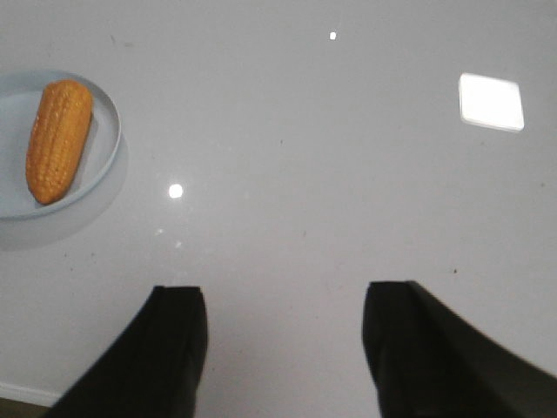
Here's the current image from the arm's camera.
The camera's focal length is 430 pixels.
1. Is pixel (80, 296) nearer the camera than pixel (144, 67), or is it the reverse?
Pixel (80, 296).
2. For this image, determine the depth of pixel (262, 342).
36.6 centimeters.
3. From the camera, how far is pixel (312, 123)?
50.2 centimeters.
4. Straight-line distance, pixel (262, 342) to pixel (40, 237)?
22.5 centimeters.
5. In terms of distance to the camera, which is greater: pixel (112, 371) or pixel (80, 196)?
Pixel (80, 196).
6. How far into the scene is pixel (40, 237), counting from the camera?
39.8 centimeters.
